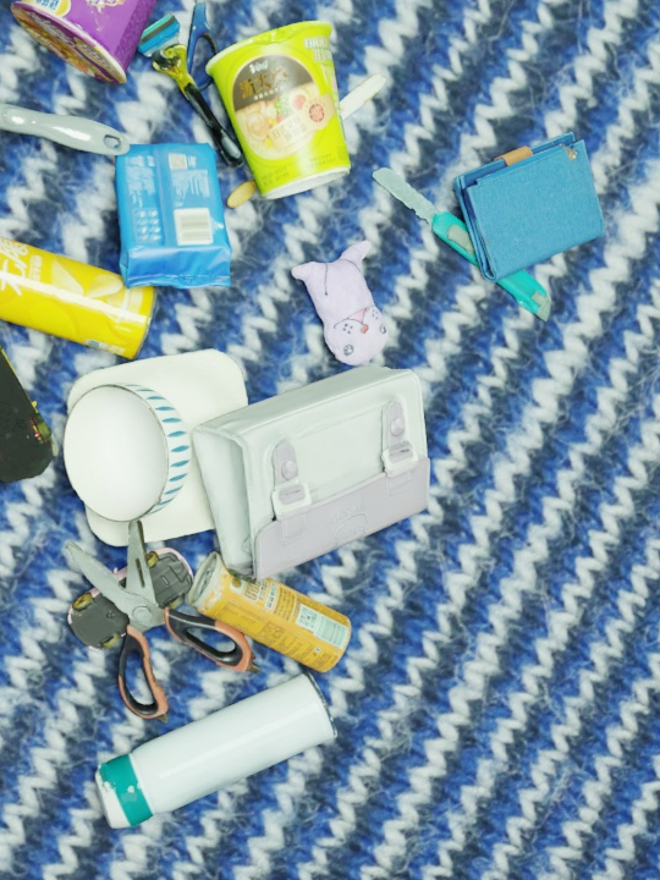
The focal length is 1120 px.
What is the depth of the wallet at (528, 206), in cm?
104.4
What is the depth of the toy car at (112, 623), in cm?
102.2
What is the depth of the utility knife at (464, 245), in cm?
105.1
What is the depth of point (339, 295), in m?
1.007
